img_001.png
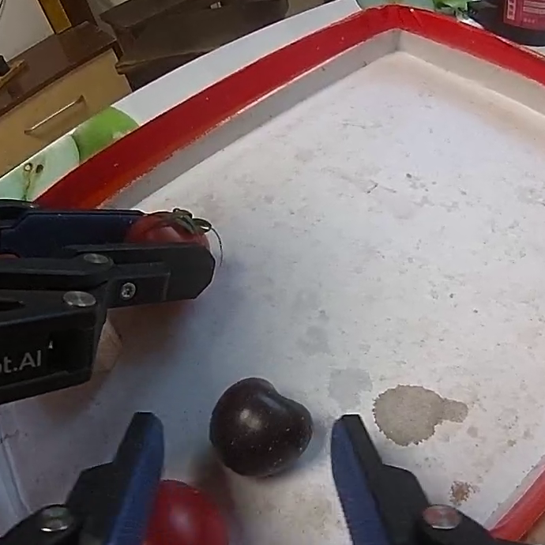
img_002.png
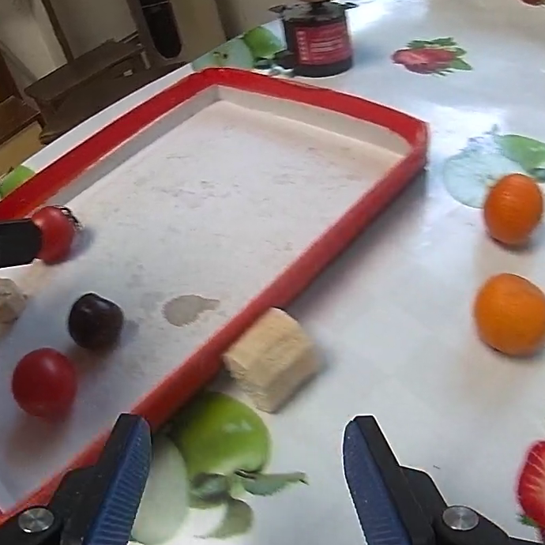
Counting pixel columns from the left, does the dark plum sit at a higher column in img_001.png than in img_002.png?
yes
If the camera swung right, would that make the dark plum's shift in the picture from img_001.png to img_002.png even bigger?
yes
